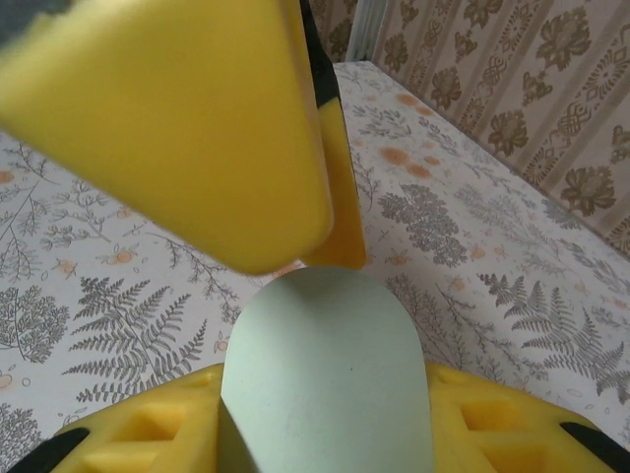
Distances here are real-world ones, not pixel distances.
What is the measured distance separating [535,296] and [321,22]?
23.98 inches

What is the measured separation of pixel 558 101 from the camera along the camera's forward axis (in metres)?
0.511

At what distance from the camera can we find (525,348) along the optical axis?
343 mm

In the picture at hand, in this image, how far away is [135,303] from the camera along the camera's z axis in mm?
311

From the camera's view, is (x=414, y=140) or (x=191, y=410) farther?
(x=414, y=140)

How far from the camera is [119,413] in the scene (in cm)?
6.8

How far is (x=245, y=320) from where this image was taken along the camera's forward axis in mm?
78

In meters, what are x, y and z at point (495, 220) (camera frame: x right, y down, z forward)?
(0.215, -0.019, 0.463)

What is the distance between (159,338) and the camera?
294 millimetres

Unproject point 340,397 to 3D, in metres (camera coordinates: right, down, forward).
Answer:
(0.004, 0.029, 0.069)

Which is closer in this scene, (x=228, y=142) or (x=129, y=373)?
(x=228, y=142)

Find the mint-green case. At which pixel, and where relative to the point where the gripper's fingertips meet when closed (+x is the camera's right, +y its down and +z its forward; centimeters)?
[325,374], offset (0.0, -1.0, -2.2)

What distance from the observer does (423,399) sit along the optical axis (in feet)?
0.235

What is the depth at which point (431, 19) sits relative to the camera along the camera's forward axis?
0.648m

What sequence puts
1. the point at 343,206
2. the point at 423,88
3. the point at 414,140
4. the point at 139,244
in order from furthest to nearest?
the point at 423,88 → the point at 414,140 → the point at 139,244 → the point at 343,206

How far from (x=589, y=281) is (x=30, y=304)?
536 millimetres

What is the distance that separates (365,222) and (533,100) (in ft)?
1.082
